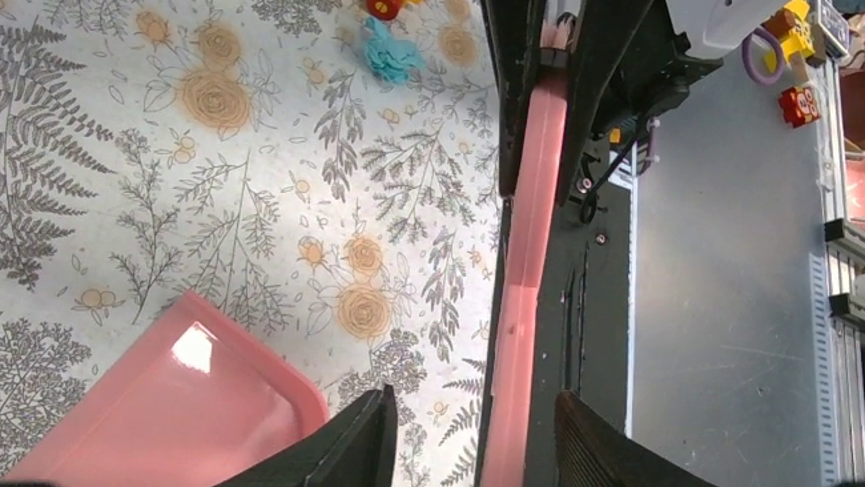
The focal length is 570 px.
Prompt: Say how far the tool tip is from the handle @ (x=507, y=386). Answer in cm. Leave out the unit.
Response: 1.8

